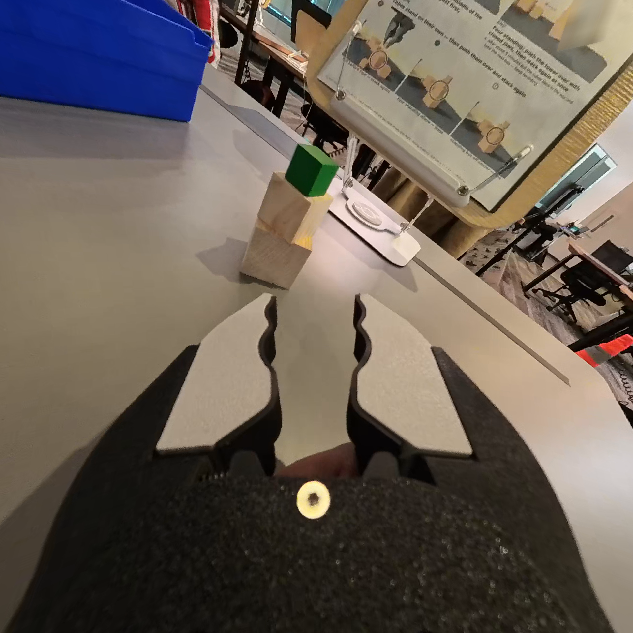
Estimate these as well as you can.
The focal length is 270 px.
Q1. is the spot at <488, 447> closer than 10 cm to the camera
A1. Yes.

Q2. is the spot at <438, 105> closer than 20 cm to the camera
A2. No.

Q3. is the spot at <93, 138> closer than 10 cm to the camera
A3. No.

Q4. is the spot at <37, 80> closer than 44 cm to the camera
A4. Yes.

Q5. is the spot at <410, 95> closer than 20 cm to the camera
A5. No.

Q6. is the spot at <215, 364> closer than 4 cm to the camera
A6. No.

